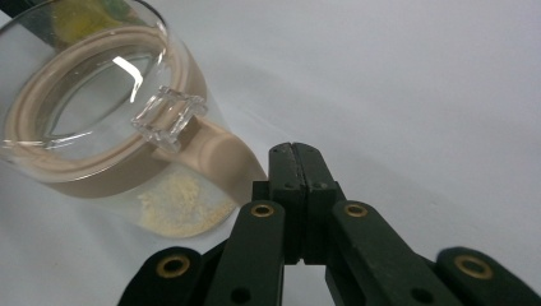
Estimate how far from the lens pixel (521, 106) is. Reply in plain English.
=> From the lens, pixel (521, 106) is about 6.7 inches away.
distance from camera to pixel (75, 253)? Reply in plain English.
=> The depth of pixel (75, 253) is 7.1 inches.
how about pixel (179, 135), is it farther than 7 inches from the camera
=> no
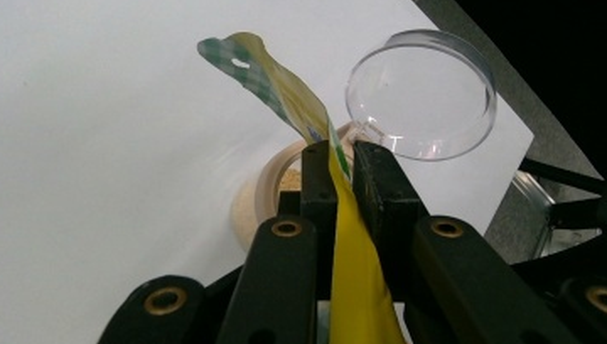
Estimate how far from the lens pixel (75, 167) is. Reply in plain English.
=> From the lens, pixel (75, 167) is about 10.1 inches away.
distance from camera to the lid seen at (420, 95)? Reply in plain English.
=> The depth of the lid seen at (420, 95) is 7.9 inches.
how about pixel (5, 226), is it farther than 4 inches from the camera
=> yes
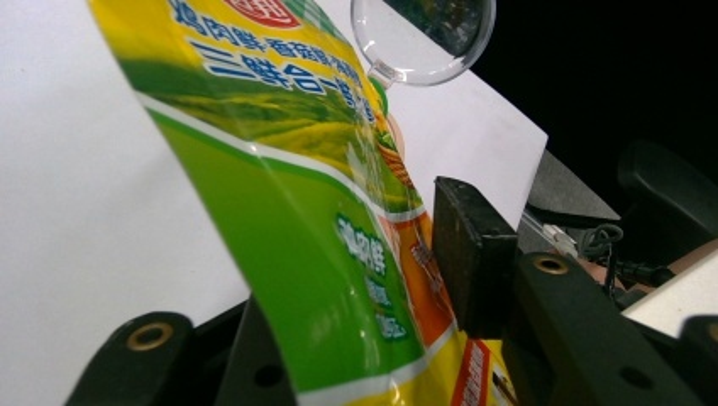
Estimate how far from the lens pixel (53, 141) is. Reply in plain English.
=> From the lens, pixel (53, 141) is about 9.3 inches away.
distance from camera to pixel (563, 285)? Reply in plain English.
=> The depth of pixel (563, 285) is 2.7 inches.
how about pixel (390, 98), is it farther than 10 inches from the camera
=> yes
